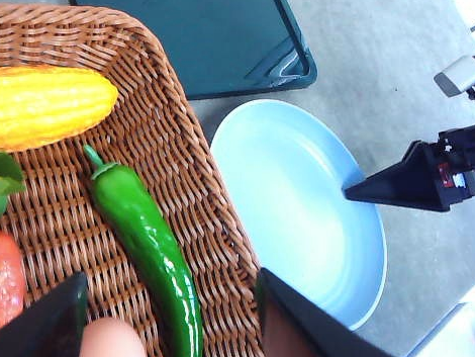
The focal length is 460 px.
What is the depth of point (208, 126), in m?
0.398
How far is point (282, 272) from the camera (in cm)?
38.0
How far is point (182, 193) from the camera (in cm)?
30.1
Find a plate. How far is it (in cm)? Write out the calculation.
Position in the image: (287, 169)
Edges: (258, 100), (359, 326)
Apparent size = sqrt((359 - 258)^2 + (326 - 100)^2) = 248 px
True size: about 21.2 cm
Distance = focal length * true size / apparent size = 460 * 21.2 / 248 = 39.3 cm
